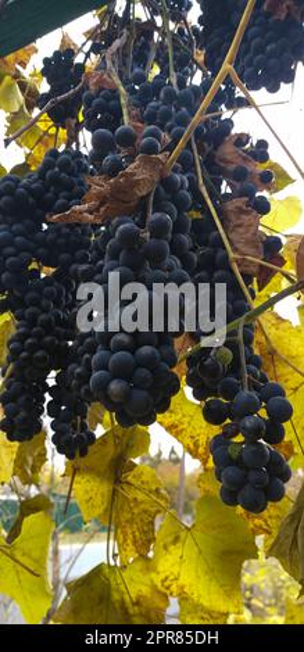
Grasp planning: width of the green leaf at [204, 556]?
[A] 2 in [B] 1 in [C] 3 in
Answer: C
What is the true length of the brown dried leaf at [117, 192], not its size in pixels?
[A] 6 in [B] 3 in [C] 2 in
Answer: B
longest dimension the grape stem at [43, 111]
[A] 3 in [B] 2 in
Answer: A
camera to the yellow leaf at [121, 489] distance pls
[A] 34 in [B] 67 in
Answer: A
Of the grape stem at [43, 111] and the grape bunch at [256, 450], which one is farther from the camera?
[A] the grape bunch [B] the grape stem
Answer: B
